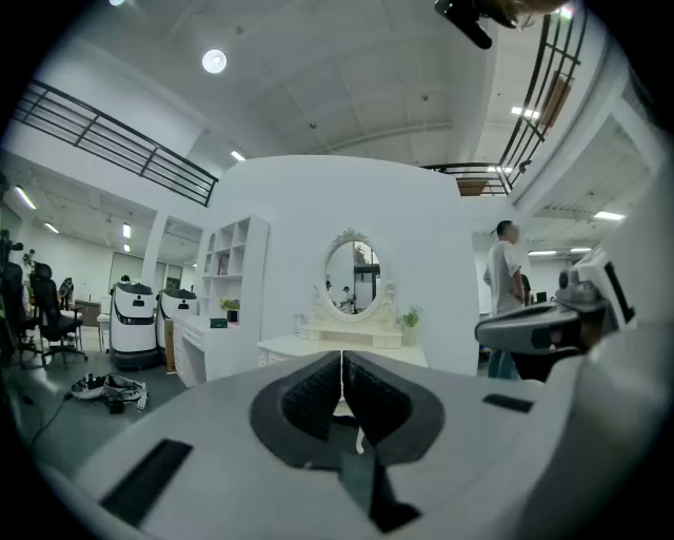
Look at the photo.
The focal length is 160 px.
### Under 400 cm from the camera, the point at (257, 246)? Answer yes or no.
Yes.

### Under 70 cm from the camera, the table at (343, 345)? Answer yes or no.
No.

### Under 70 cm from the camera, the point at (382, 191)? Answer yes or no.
No.

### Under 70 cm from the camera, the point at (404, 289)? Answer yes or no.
No.

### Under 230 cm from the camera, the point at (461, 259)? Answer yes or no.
Yes.

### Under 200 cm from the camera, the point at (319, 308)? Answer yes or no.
Yes.

